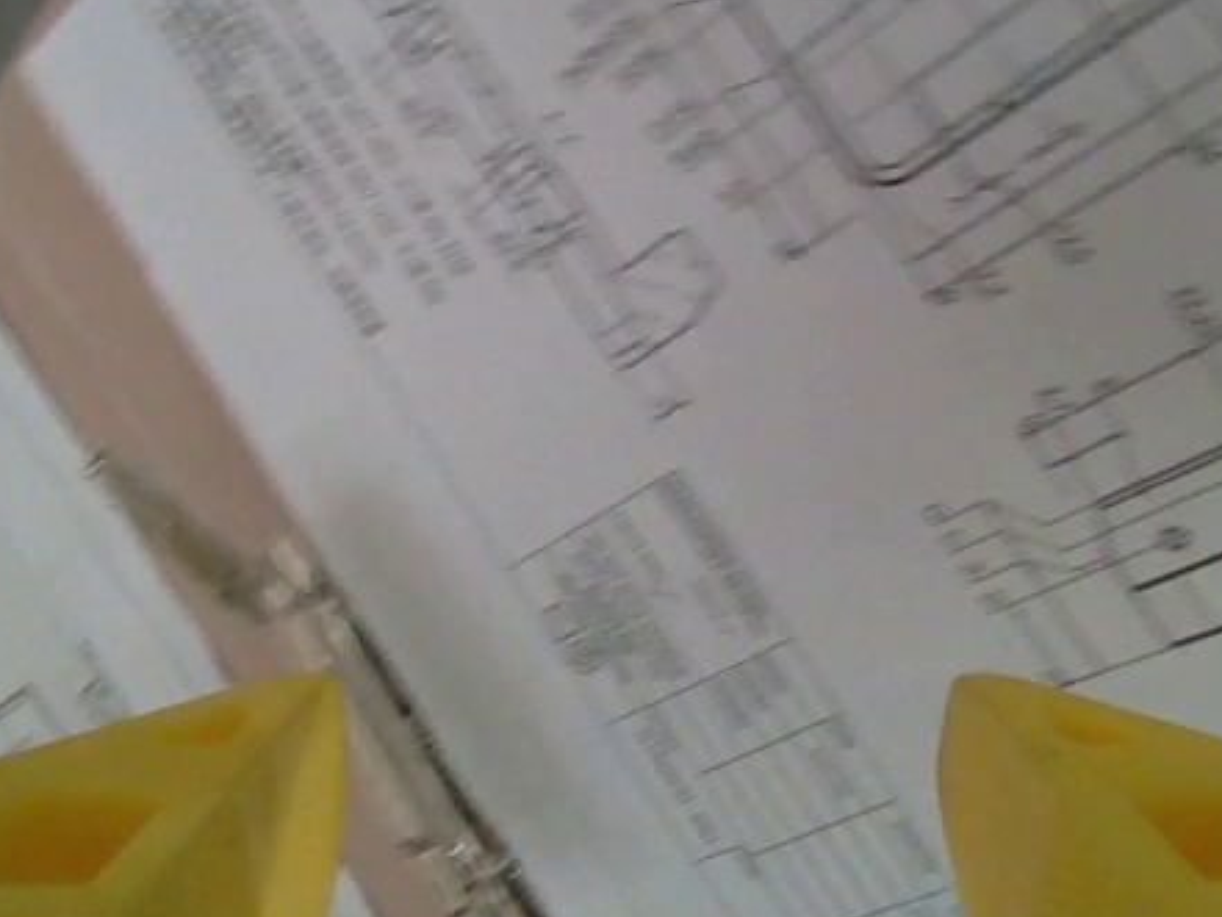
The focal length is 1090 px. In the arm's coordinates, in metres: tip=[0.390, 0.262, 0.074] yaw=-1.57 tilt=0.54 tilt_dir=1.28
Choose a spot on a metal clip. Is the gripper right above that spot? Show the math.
Metal clip: at (284, 588)
Spot straight below the gripper: (858, 483)
Offset right in the picture ≈ -0.104 m
Offset up in the picture ≈ -0.043 m
Picture right, in the arm's axes = (cos(yaw), sin(yaw)) = (cos(-1.57), sin(-1.57)) = (0.001, -1.000)
Picture up, in the arm's axes = (-sin(yaw), cos(yaw)) = (1.000, 0.001)
Move = offset right × picture right + offset up × picture up = -0.104 × (0.001, -1.000) + (-0.043) × (1.000, 0.001) = (-0.043, 0.104) m
Goal = tip + move = (0.390, 0.262) + (-0.043, 0.104) = (0.347, 0.366) m
Distance to move = √((-0.043)² + 0.104²) = 0.113 m
Lined up (within 0.02 m)? 0.113 ≥ 0.02, so no
